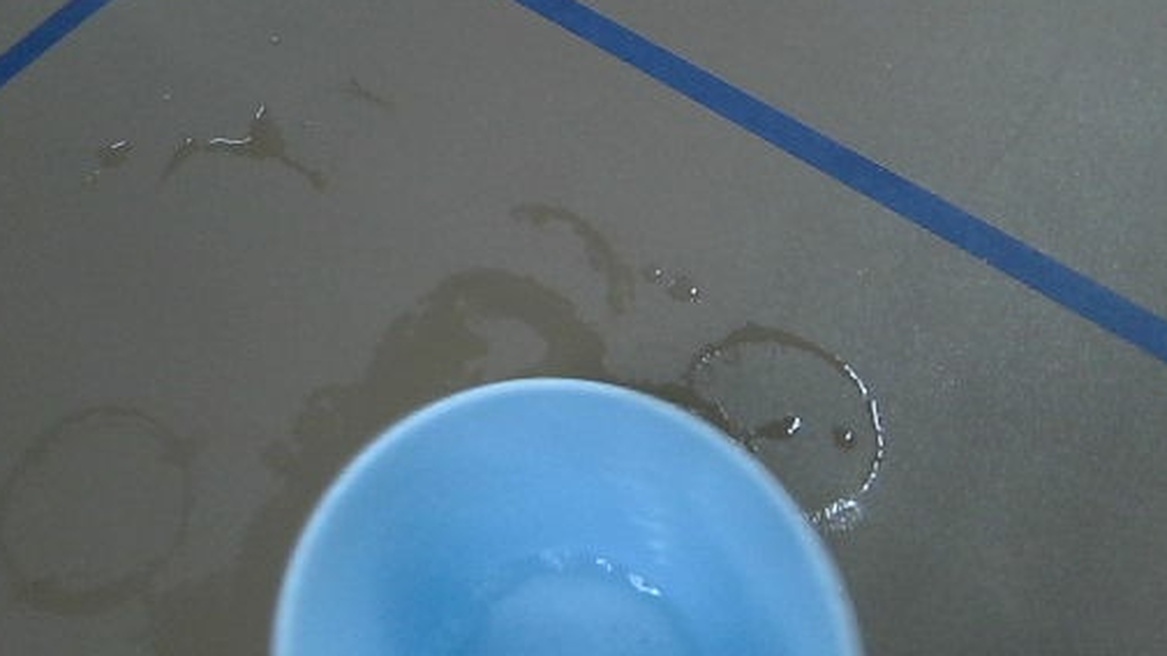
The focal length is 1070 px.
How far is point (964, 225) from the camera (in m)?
0.262
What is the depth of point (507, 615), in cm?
20.8
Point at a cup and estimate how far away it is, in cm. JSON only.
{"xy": [553, 597], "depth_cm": 20.9}
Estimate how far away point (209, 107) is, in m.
0.296
